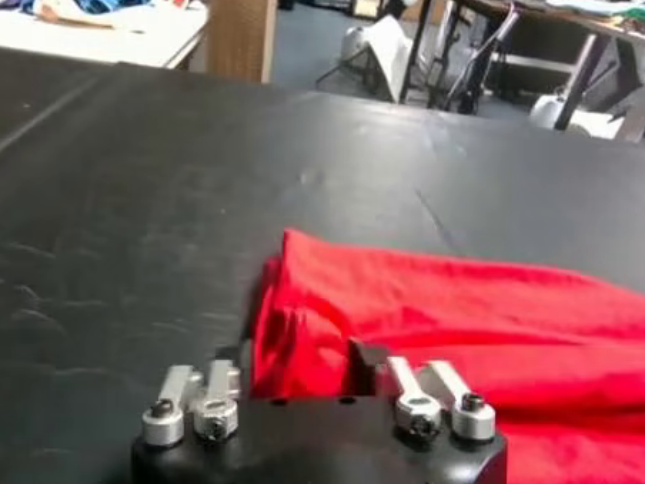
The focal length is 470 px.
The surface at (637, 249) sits 385 millimeters from the camera.
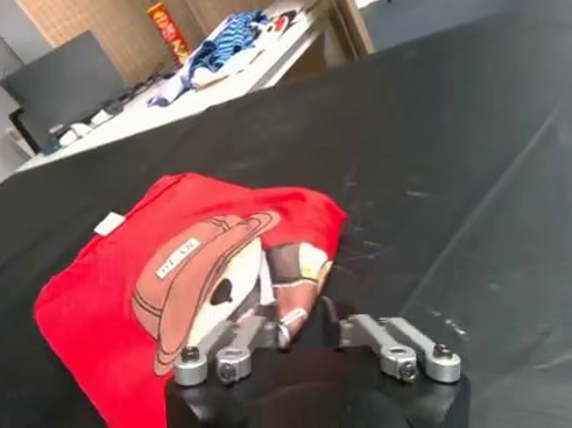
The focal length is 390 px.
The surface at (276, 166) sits 406 millimeters from the camera.
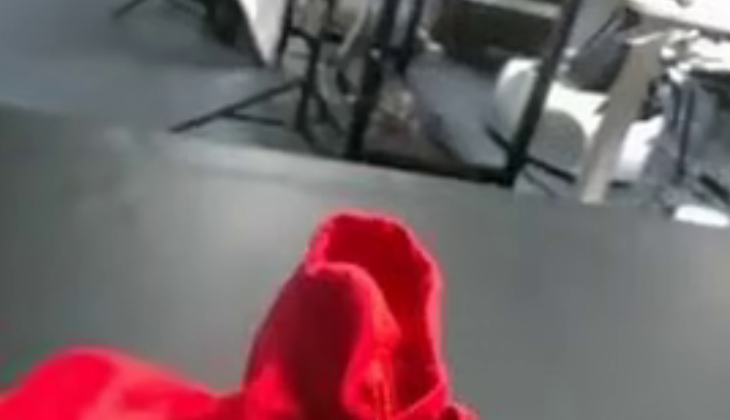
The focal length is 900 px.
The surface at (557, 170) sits 2923 millimeters from the camera.
